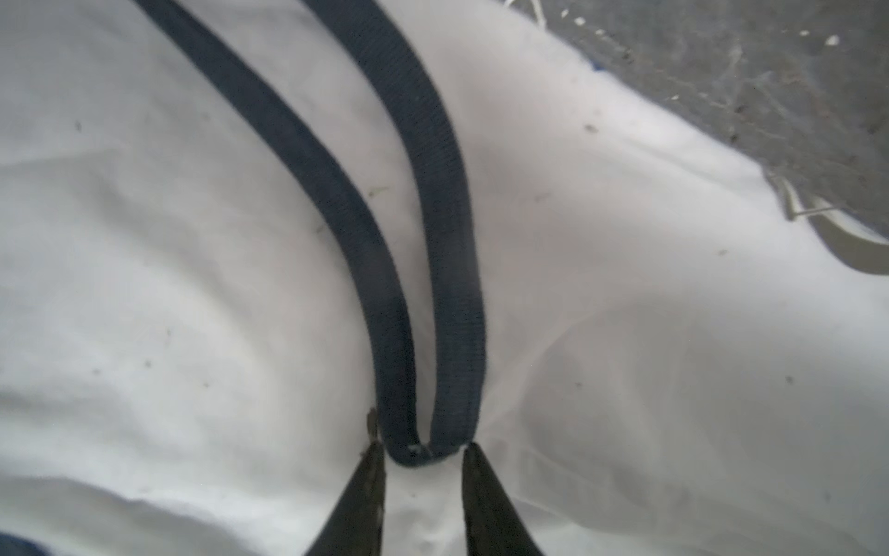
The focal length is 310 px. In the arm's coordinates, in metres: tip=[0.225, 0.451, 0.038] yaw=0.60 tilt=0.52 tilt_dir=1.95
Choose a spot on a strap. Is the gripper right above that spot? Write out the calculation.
Strap: pixel (356, 20)
Spot straight below the gripper: (417, 426)
Error right in the picture ≈ -0.022 m
Error up in the picture ≈ 0.135 m
Picture right, in the arm's axes = (cos(yaw), sin(yaw)) = (cos(0.60), sin(0.60)) = (0.825, 0.565)
Picture up, in the arm's axes = (-sin(yaw), cos(yaw)) = (-0.565, 0.825)
Move = error right · picture right + error up · picture up = -0.022 · (0.825, 0.565) + 0.135 · (-0.565, 0.825) = (-0.094, 0.099) m
Target = tip + move = (0.225, 0.451) + (-0.094, 0.099) = (0.131, 0.550) m
Length of the move = √((-0.094)² + 0.099²) = 0.137 m
Lined up (within 0.02 m)? 0.137 ≥ 0.02, so no
